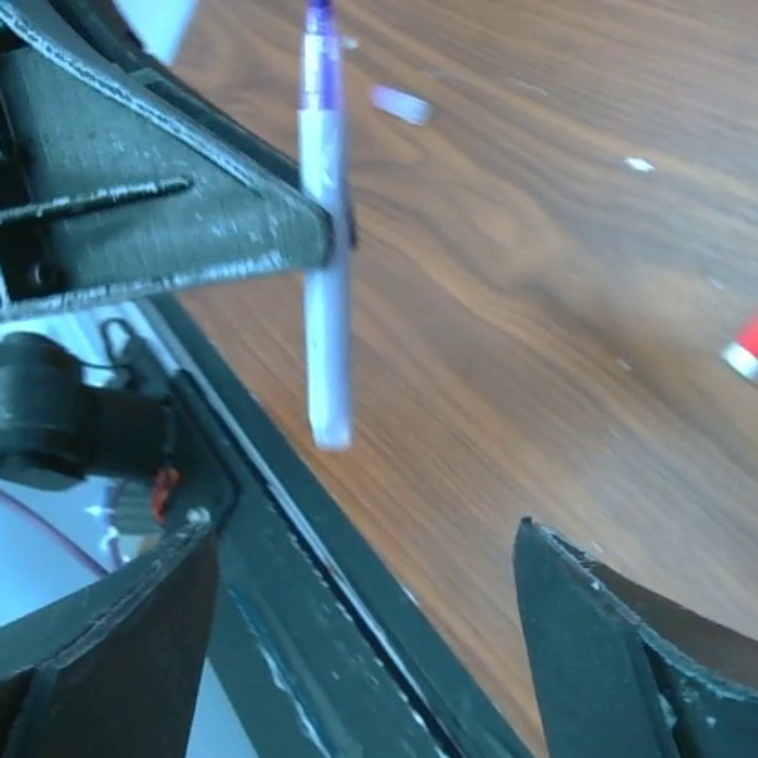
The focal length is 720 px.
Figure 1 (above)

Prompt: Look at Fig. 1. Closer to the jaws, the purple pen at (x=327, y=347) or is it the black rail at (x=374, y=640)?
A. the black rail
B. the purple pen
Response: B.

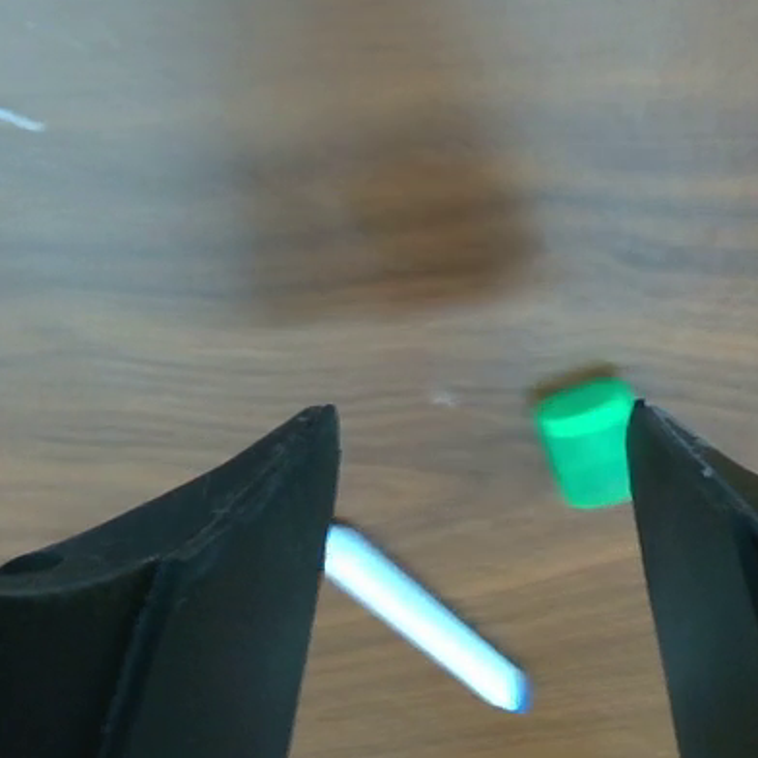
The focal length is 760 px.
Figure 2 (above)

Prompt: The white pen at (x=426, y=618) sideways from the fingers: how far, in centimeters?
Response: 1.7 cm left

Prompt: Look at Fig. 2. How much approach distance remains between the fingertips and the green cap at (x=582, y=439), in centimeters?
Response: 2.5 cm

